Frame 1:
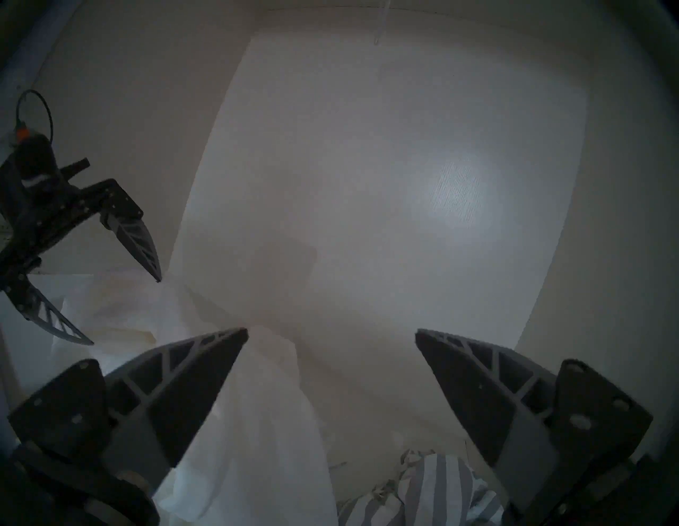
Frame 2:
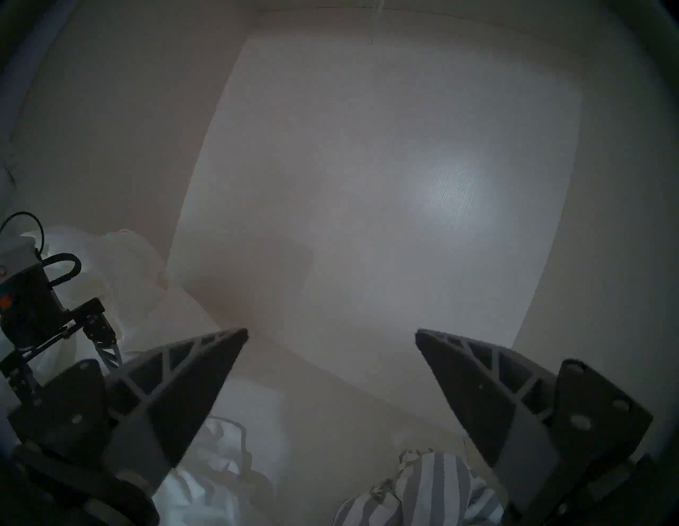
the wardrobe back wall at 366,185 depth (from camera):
57.9cm.
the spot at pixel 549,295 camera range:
39.9cm.
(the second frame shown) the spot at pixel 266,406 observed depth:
40.6cm.
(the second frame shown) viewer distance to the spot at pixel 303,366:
57.9cm.
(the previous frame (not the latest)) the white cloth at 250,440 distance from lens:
32.4cm.
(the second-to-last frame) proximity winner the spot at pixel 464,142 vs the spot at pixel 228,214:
The spot at pixel 464,142.
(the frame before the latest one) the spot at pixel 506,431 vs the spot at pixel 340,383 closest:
The spot at pixel 506,431.
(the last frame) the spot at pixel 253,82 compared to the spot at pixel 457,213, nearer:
The spot at pixel 457,213.
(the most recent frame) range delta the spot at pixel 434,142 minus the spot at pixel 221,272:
-17.6cm.
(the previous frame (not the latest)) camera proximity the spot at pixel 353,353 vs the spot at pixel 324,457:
The spot at pixel 324,457.
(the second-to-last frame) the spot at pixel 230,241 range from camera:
70.4cm.
